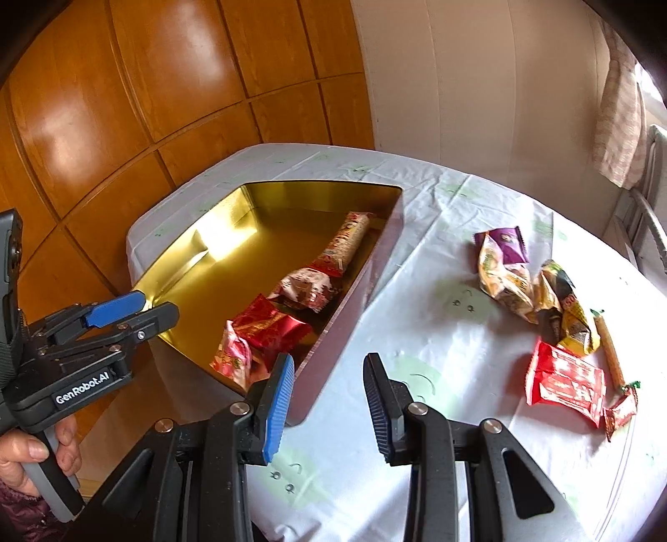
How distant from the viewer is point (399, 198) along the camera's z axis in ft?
0.868

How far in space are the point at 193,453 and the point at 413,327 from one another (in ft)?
0.650

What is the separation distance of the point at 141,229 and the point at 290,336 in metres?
0.583

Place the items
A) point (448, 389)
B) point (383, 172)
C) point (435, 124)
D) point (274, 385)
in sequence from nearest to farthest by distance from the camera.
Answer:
point (274, 385) → point (448, 389) → point (383, 172) → point (435, 124)

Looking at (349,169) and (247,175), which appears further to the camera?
(247,175)

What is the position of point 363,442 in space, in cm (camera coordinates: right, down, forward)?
(2.6, 11.0, 16.4)

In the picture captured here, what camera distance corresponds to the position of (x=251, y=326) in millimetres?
225

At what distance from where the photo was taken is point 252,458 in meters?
0.062

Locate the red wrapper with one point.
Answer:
(565, 382)

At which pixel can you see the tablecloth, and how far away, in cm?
[417, 292], 24.1 cm

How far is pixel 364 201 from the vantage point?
12.63 inches

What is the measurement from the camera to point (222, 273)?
0.323 m

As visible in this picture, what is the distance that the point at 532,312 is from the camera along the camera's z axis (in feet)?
0.597

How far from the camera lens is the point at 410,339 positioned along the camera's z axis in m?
0.211

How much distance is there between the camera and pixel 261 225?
1.241 feet

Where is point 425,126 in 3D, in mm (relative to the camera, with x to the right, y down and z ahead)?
(513, -869, 1076)

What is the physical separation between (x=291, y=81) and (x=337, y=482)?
1199 millimetres

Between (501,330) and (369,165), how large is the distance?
1.266 feet

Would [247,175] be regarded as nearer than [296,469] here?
No
